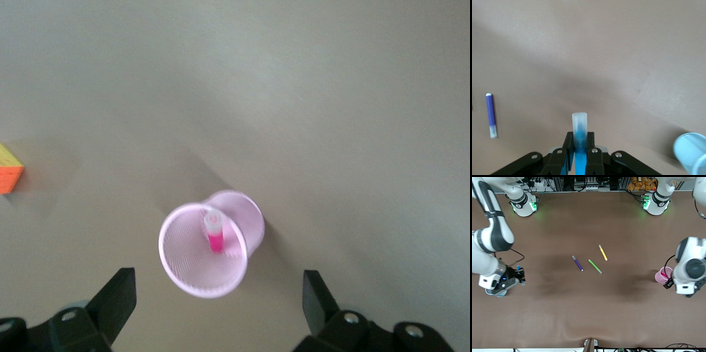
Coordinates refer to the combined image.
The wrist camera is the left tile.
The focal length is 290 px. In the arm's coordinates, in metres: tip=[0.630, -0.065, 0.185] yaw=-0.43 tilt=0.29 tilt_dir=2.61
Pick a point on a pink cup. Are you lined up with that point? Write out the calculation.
Pink cup: pixel (213, 253)
Where the gripper would land: (272, 222)
Gap right in the image: about -0.069 m
Gap up in the image: about -0.038 m
Image right, in the arm's axes = (cos(yaw), sin(yaw)) = (cos(-0.43), sin(-0.43)) = (0.909, -0.417)
Image up, in the arm's axes = (-sin(yaw), cos(yaw)) = (0.417, 0.909)
Move = gap right * image right + gap up * image up = -0.069 * (0.909, -0.417) + (-0.038) * (0.417, 0.909) = (-0.079, -0.006) m
Goal = tip + move = (0.630, -0.065) + (-0.079, -0.006) = (0.551, -0.071) m
Length of the move = sqrt((-0.079)^2 + (-0.006)^2) = 0.079 m
Lined up (within 0.02 m)? 0.079 >= 0.02, so no
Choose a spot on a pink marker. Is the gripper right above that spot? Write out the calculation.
Pink marker: pixel (214, 235)
Where the gripper would land: (272, 222)
Gap right in the image: about -0.040 m
Gap up in the image: about 0.003 m
Image right, in the arm's axes = (cos(yaw), sin(yaw)) = (cos(-0.43), sin(-0.43)) = (0.909, -0.417)
Image up, in the arm's axes = (-sin(yaw), cos(yaw)) = (0.417, 0.909)
Move = gap right * image right + gap up * image up = -0.040 * (0.909, -0.417) + 0.003 * (0.417, 0.909) = (-0.035, 0.019) m
Goal = tip + move = (0.630, -0.065) + (-0.035, 0.019) = (0.595, -0.046) m
Length of the move = sqrt((-0.035)^2 + 0.019^2) = 0.040 m
Lined up (within 0.02 m)? 0.040 >= 0.02, so no
